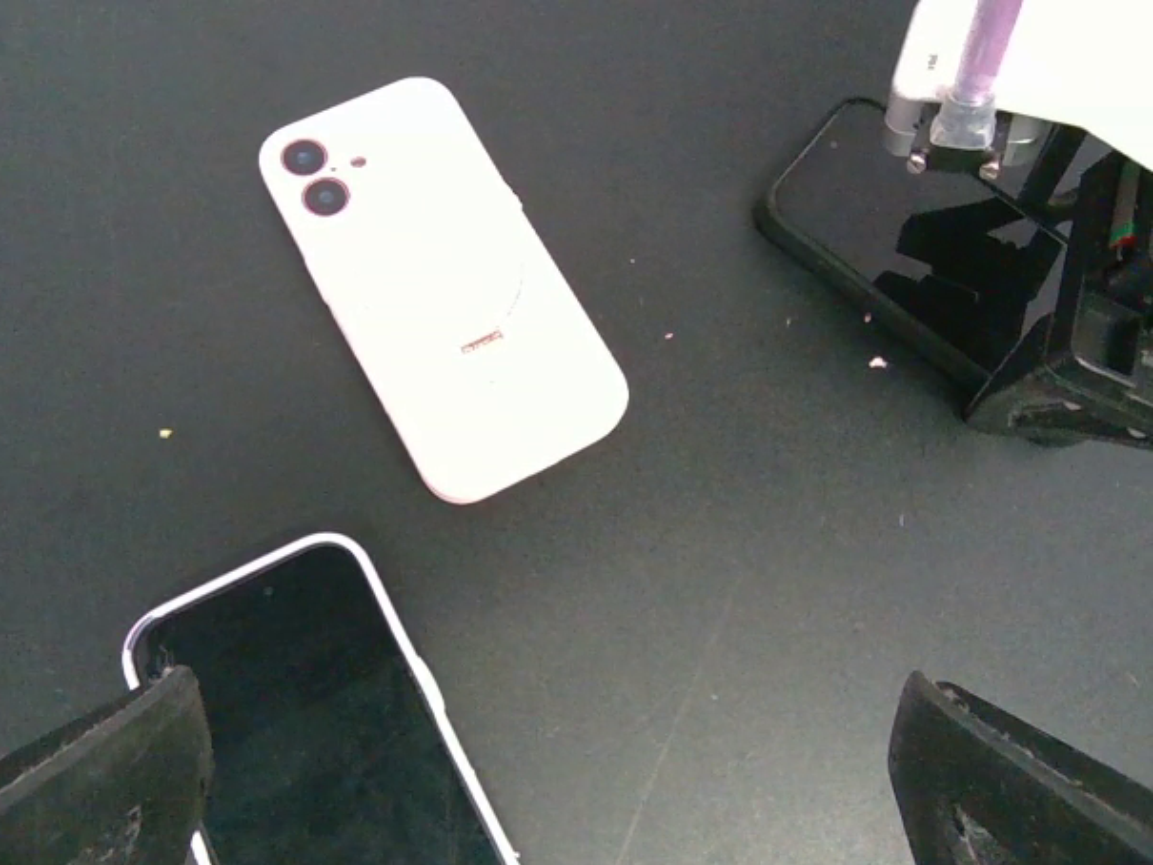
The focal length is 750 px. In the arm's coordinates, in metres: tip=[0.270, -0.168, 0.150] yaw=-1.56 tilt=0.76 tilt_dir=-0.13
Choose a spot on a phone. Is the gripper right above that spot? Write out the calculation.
Phone: pixel (345, 804)
Where the gripper would land: (492, 705)
Error right in the picture ≈ -0.041 m
Error up in the picture ≈ -0.028 m
Picture right, in the arm's axes = (cos(yaw), sin(yaw)) = (cos(-1.56), sin(-1.56)) = (0.011, -1.000)
Picture up, in the arm's axes = (-sin(yaw), cos(yaw)) = (1.000, 0.011)
Move = error right × picture right + error up × picture up = -0.041 × (0.011, -1.000) + (-0.028) × (1.000, 0.011) = (-0.028, 0.041) m
New position = tip + move = (0.270, -0.168) + (-0.028, 0.041) = (0.242, -0.127) m
Distance to move = √((-0.028)² + 0.041²) = 0.050 m
Lined up (within 0.02 m)? 0.050 ≥ 0.02, so no
